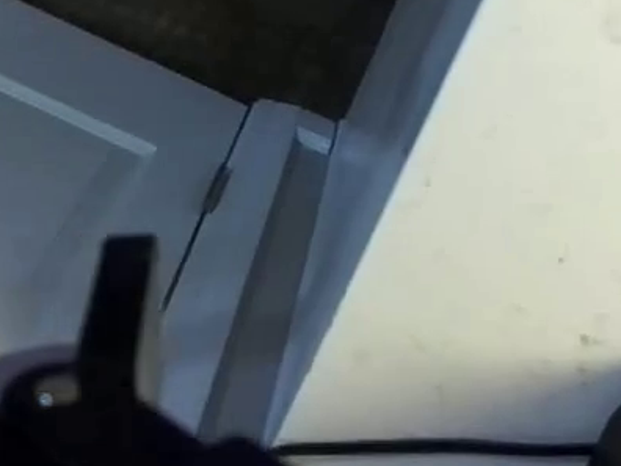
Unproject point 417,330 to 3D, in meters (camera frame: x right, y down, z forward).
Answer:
(0.053, 0.048, 0.582)

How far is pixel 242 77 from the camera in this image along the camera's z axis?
1.533 m

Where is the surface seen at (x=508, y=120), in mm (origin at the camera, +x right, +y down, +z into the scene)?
(90, -52, 524)

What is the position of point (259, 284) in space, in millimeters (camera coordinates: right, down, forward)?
(-52, 51, 1156)

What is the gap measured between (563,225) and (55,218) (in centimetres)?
67.9

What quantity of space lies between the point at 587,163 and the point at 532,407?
13.7 centimetres

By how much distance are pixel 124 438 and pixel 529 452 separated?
0.525m

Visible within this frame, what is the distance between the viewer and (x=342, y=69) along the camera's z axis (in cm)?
151.4

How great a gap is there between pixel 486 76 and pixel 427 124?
0.035m

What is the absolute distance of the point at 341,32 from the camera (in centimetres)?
148.7

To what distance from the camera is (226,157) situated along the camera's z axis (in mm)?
1353

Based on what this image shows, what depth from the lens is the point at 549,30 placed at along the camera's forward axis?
0.502m

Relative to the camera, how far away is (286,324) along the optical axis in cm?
111.1

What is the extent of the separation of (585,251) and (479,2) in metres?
0.131

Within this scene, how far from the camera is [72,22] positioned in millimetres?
1523

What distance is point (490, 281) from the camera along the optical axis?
56.5 cm

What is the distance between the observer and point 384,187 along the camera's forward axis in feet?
1.925

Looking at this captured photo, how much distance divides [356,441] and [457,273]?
0.116m
